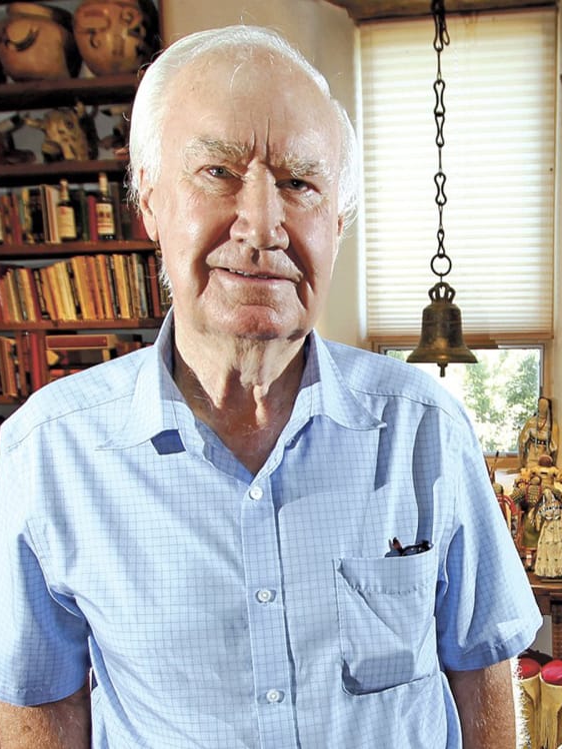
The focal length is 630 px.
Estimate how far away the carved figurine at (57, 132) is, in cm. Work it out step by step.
Endpoints: (24, 124), (95, 124)
Real size: about 32.9 cm
Apparent size = 95 - 24 = 71 px
Distance = focal length * real size / apparent size = 630 * 32.9 / 71 = 291.9 cm
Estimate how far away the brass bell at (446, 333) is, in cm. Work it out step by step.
Endpoints: (444, 280), (444, 374)
Real size: about 36.2 cm
Apparent size = 374 - 280 = 94 px
Distance = focal length * real size / apparent size = 630 * 36.2 / 94 = 242.6 cm
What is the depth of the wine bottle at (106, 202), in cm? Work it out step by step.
Endpoints: (104, 173), (107, 239)
Real size: about 31.3 cm
Apparent size = sqrt((107 - 104)^2 + (239 - 173)^2) = 66 px
Distance = focal length * real size / apparent size = 630 * 31.3 / 66 = 298.8 cm
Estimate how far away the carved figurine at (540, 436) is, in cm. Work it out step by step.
Endpoints: (538, 398), (538, 464)
Real size: about 28.9 cm
Apparent size = 464 - 398 = 66 px
Distance = focal length * real size / apparent size = 630 * 28.9 / 66 = 275.9 cm
